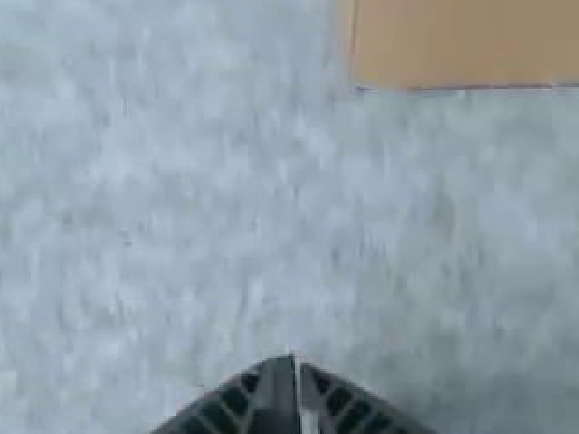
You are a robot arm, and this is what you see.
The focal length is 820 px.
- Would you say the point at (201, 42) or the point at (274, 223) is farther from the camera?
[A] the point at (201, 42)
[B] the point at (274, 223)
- [A]
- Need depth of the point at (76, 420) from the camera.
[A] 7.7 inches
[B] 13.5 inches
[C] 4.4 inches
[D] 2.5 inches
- [A]
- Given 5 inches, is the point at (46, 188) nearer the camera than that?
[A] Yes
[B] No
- [B]
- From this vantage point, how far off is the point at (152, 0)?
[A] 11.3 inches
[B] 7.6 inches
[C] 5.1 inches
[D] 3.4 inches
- [A]
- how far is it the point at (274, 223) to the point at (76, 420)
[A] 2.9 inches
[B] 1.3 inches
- [A]
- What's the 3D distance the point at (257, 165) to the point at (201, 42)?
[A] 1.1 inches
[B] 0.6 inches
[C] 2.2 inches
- [C]
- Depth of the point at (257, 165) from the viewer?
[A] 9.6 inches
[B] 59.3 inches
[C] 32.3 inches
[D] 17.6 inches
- [A]
